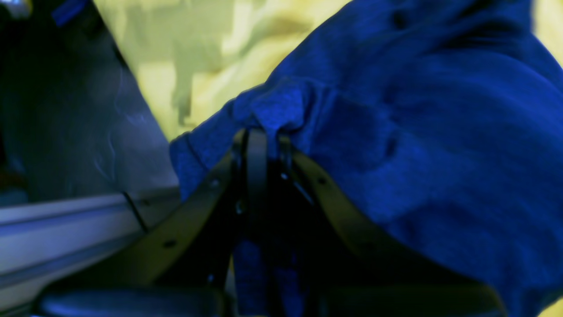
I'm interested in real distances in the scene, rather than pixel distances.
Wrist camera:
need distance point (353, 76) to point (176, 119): about 5.9 inches
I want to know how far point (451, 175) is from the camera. about 4.5 inches
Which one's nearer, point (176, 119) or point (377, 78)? point (377, 78)
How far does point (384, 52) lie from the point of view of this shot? about 5.0 inches
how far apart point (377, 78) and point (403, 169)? about 1.9 inches
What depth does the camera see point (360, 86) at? about 5.0 inches
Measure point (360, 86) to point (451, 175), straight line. about 2.4 inches
